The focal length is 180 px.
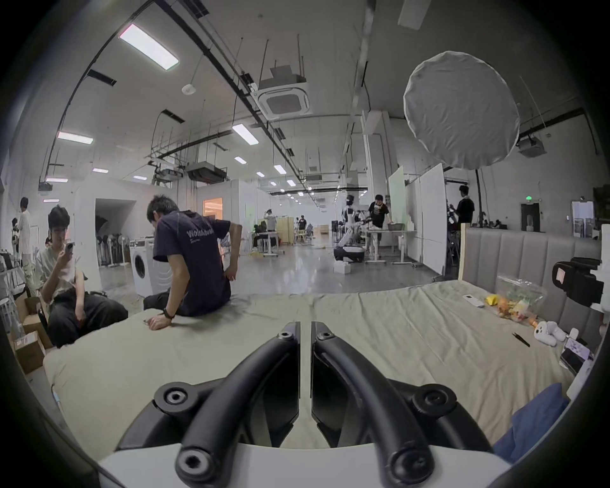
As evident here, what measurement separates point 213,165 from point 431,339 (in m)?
7.53

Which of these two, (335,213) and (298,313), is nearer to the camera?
(298,313)

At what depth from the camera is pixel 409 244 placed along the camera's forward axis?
3829 millimetres

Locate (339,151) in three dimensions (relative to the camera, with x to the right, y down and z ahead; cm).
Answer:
(143.7, -394.3, 688.8)

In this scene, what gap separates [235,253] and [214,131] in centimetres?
589.4

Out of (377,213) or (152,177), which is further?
(152,177)

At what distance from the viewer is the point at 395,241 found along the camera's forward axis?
4.84 m

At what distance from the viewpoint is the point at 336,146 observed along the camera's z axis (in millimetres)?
6708

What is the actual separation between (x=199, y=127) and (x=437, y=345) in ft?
23.39

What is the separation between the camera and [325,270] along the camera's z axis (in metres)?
3.58

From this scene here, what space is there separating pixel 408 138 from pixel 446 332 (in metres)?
7.33

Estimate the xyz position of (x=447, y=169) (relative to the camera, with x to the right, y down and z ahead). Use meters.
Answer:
(6.756, -3.565, 6.384)

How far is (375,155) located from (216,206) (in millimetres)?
6390

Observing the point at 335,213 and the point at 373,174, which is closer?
the point at 373,174

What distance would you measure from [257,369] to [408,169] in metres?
7.22

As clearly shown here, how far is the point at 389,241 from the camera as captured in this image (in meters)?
5.04

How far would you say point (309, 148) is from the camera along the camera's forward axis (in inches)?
276.39

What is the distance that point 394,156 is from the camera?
205.59 inches

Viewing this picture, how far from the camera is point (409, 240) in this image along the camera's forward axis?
3.82 metres

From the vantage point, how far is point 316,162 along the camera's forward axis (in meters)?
7.40

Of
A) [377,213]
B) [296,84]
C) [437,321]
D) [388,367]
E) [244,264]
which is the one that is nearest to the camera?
[388,367]

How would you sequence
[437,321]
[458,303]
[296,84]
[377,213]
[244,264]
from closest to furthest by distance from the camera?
[437,321] → [458,303] → [296,84] → [377,213] → [244,264]

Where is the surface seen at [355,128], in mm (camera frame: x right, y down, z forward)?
(1882, -4307, 5675)
